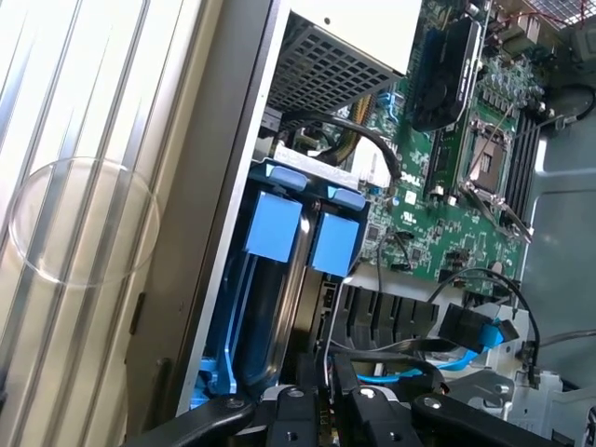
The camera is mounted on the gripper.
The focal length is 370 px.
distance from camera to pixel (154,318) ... 0.20 metres.
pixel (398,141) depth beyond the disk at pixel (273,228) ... 0.20 metres.
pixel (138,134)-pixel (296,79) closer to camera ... Pixel (296,79).
